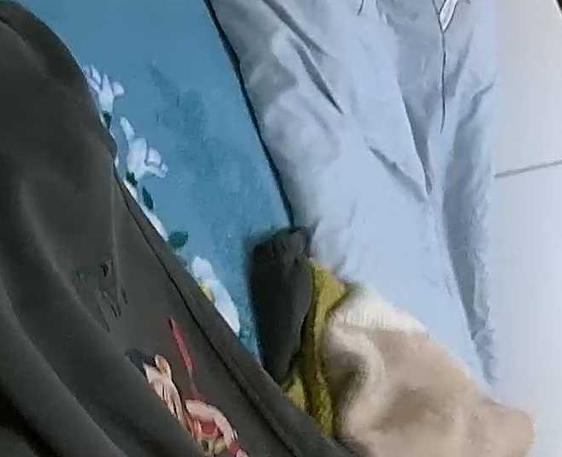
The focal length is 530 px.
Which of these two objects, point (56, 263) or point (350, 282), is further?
point (350, 282)

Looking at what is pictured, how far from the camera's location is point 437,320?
733 millimetres

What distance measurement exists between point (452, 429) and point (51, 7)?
0.439 meters

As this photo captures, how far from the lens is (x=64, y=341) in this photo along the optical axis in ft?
0.645

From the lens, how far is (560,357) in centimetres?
150.1

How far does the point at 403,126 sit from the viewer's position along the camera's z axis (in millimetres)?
679

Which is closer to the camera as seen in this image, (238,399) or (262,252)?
(238,399)

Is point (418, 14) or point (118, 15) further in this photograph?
point (418, 14)

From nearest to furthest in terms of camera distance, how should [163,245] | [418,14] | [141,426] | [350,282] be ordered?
[141,426], [163,245], [350,282], [418,14]

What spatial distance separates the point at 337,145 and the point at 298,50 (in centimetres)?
10.2

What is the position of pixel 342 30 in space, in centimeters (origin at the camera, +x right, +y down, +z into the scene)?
(7.1, -21.2, 53.3)

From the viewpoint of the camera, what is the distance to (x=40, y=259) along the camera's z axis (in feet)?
0.655

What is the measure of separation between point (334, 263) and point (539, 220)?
1260mm

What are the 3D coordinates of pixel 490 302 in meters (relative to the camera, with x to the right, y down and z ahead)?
(0.471, 0.141, 1.104)

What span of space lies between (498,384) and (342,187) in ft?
3.092

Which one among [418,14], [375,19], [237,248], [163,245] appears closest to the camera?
[163,245]

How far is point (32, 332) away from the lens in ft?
0.624

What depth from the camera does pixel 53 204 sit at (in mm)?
220

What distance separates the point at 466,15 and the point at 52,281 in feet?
2.794

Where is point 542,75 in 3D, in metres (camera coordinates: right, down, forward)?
(0.801, -0.497, 1.420)

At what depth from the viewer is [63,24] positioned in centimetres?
29.8

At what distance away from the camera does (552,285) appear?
4.916 ft

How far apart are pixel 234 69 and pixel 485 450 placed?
439 mm
